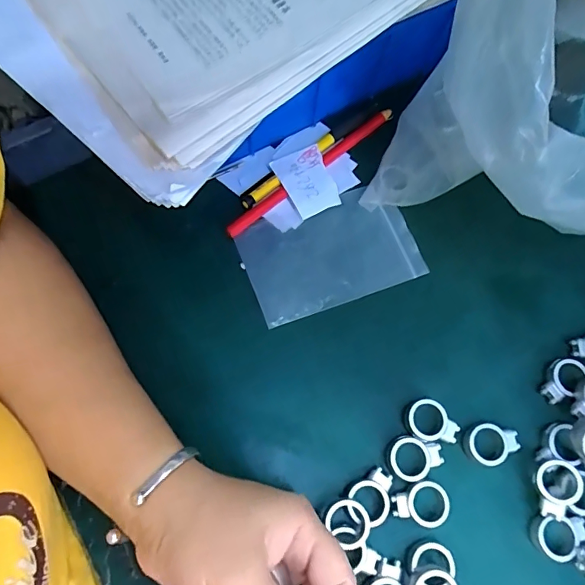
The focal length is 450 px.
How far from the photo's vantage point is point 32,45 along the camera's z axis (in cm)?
26.5

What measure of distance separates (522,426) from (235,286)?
0.21 m

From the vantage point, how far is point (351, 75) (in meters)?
0.32

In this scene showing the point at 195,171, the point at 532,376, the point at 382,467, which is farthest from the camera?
the point at 532,376

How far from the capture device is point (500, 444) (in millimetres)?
290

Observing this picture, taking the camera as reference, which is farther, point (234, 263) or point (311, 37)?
point (234, 263)

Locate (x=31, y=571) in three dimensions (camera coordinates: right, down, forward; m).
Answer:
(-0.115, 0.123, 0.200)

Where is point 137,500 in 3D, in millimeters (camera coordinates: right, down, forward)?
(-73, 98, 214)

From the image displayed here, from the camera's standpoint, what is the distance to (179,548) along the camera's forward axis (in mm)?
202

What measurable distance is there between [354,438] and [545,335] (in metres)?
0.16

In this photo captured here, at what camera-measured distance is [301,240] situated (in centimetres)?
33.2

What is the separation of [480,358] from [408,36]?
0.23 meters

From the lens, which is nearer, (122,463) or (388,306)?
(122,463)

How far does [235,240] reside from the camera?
32.7cm

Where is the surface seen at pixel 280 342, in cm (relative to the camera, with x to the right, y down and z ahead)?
(-0.8, 3.4, 31.0)

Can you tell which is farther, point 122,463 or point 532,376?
point 532,376

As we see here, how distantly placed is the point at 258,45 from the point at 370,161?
5.39 inches

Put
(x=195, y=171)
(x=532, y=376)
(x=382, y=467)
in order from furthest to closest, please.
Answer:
1. (x=532, y=376)
2. (x=382, y=467)
3. (x=195, y=171)

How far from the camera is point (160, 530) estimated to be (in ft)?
0.68

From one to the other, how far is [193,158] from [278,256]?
0.376ft

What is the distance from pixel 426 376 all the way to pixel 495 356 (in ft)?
0.18

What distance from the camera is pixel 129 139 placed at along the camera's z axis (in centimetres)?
24.4

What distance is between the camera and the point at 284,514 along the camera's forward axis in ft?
0.73
